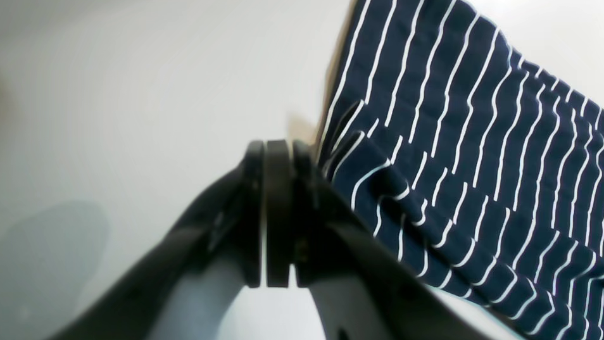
what's the real distance the surface at 542,161 to the surface at 490,230
122 mm.
The surface at 466,129 is how far from the camera?
348 mm.
At what distance from the camera does the surface at 59,42 appear?
209 mm.
Please report the distance between the lens and the surface at 450,195.
323 mm.
